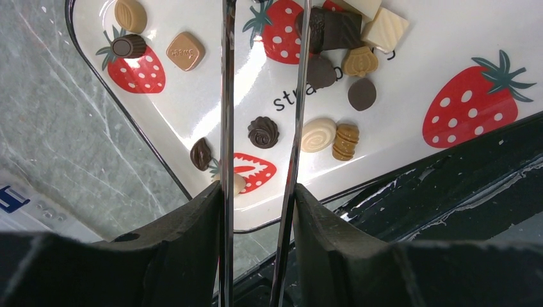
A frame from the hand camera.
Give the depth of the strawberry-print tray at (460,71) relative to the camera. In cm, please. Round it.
22 centimetres
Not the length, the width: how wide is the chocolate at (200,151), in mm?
20 millimetres
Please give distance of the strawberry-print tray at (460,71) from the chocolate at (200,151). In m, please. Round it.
0.23 metres
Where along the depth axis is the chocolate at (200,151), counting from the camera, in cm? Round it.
27 centimetres
